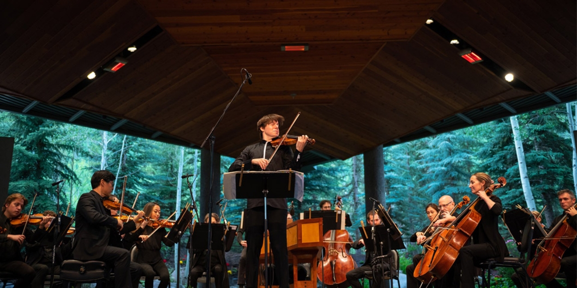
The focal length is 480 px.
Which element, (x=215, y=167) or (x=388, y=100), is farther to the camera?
(x=215, y=167)

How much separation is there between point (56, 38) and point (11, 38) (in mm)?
555

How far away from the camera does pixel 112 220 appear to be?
539 centimetres

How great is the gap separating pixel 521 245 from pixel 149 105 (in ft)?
21.5

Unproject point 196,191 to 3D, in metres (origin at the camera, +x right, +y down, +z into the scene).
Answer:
(-5.00, 2.57, 26.06)

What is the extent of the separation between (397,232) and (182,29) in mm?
4018

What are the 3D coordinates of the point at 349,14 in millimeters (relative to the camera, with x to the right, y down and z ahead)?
(821, -1761, 6457)

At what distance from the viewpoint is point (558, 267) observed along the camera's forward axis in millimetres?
5906

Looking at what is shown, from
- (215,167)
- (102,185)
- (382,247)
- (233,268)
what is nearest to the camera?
(102,185)

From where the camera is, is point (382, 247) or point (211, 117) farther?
point (211, 117)

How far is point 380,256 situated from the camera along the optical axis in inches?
254

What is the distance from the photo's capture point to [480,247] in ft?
18.2

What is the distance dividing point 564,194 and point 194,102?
21.2 ft

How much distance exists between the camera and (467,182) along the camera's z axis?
22.3m

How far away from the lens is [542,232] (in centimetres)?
611

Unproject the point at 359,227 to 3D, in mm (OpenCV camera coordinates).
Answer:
(1141, 1344, 7633)

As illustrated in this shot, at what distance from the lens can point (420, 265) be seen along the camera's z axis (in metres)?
6.06

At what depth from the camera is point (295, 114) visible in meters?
10.3

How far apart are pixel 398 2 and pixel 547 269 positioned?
385 centimetres

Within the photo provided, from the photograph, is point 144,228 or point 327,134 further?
point 327,134

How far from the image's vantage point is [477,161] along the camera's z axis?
23828 millimetres

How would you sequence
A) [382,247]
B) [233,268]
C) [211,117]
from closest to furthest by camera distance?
[382,247] → [211,117] → [233,268]

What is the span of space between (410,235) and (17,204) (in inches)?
769
